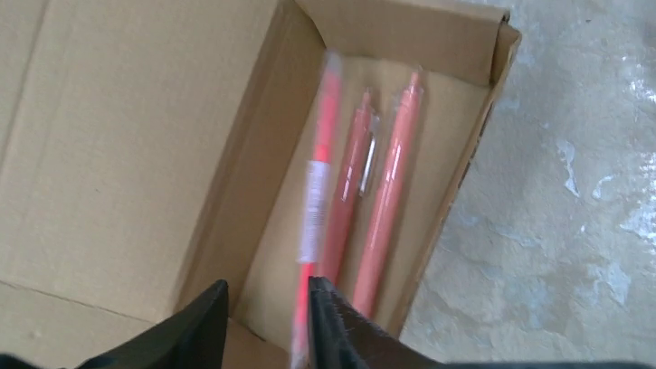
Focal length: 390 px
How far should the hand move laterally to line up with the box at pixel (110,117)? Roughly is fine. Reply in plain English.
7 centimetres to the left.
